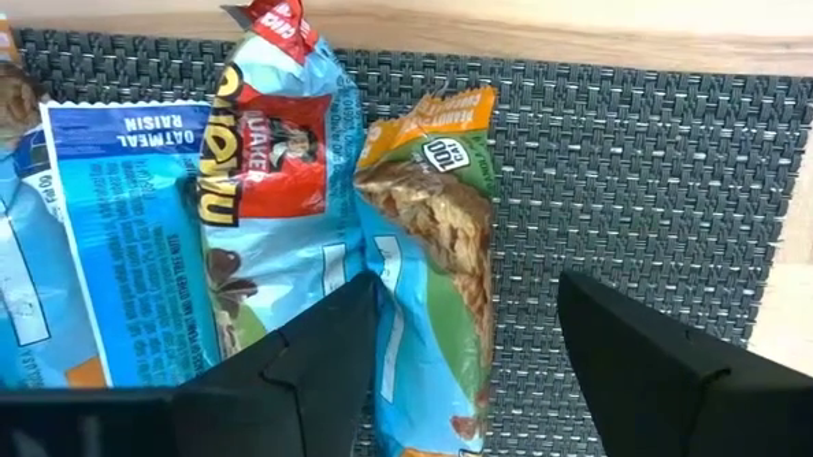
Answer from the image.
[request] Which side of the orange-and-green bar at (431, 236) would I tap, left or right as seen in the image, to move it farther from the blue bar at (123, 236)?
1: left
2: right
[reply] 1
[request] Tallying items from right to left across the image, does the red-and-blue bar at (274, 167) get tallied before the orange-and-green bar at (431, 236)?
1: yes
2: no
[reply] 2
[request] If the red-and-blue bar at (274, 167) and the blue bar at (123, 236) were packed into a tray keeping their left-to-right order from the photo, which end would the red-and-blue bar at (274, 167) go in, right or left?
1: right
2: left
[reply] 1
